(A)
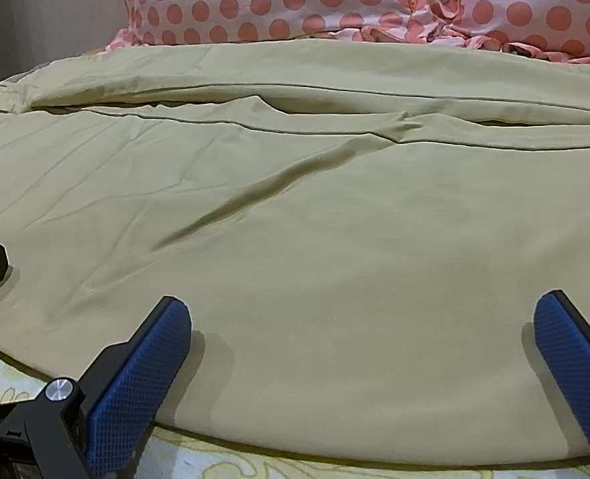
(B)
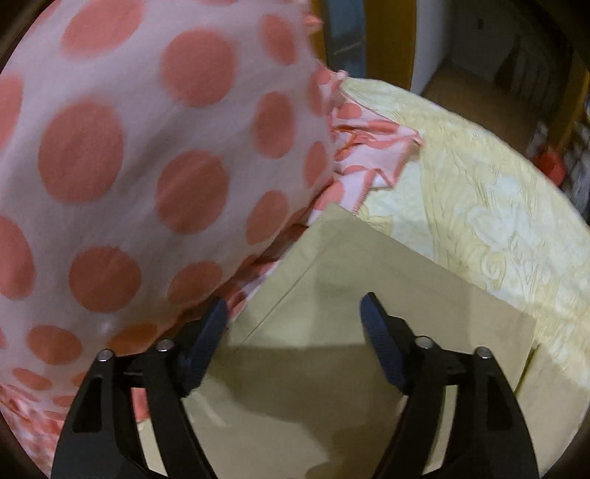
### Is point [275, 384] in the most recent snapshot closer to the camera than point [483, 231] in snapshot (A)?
yes

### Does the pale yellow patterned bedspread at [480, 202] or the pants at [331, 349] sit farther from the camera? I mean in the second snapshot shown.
the pale yellow patterned bedspread

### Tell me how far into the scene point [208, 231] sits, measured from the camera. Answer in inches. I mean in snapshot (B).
3.4 in

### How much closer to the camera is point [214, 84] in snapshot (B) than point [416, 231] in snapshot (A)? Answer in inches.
3.4 in

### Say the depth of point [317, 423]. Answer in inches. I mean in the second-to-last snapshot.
3.7 in

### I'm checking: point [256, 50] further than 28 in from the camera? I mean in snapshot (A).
no

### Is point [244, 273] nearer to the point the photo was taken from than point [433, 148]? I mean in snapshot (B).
yes

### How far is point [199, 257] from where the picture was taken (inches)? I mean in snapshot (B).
3.5 in

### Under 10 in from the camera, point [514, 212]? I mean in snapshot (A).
yes

